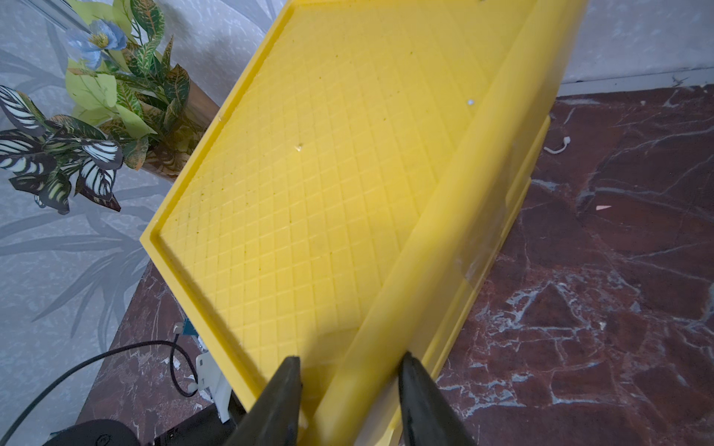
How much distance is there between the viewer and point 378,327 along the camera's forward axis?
0.243ft

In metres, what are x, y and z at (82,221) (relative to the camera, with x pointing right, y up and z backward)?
(-0.560, 0.006, -0.525)

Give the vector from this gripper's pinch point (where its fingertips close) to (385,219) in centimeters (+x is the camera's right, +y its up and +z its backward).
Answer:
(1.4, 5.2, -0.5)

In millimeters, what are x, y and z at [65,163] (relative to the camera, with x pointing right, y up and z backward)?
(-362, 73, -319)

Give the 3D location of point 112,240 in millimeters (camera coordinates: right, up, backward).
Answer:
(-538, -33, -569)

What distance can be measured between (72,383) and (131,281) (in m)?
0.214

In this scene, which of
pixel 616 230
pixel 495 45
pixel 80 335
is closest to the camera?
pixel 495 45

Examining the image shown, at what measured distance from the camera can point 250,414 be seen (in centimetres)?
6.7

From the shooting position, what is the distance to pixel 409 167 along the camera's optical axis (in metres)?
0.102

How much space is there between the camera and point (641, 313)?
218mm

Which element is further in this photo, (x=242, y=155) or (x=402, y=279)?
(x=242, y=155)

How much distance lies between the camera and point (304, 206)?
0.123 m

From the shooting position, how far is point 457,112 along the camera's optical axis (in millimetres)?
98

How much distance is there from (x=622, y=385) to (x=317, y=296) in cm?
28.2

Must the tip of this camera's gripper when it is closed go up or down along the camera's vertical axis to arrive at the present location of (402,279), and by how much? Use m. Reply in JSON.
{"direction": "up", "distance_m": 0.034}

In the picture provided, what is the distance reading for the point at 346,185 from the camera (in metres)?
0.115

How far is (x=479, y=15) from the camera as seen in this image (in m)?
0.106

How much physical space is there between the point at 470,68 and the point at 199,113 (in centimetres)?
43.6

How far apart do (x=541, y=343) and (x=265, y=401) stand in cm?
27.3

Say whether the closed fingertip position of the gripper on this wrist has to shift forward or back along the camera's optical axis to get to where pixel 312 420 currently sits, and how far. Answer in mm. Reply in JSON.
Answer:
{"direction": "back", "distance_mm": 18}

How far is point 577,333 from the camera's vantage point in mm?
231

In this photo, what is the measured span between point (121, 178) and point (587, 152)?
832 mm

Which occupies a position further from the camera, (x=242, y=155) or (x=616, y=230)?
(x=616, y=230)

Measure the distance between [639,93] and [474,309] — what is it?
278 mm

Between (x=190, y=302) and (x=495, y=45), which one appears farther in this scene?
(x=190, y=302)

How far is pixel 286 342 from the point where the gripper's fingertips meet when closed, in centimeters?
2.8

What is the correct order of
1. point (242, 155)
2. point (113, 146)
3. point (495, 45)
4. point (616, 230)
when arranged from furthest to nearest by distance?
point (113, 146)
point (616, 230)
point (242, 155)
point (495, 45)
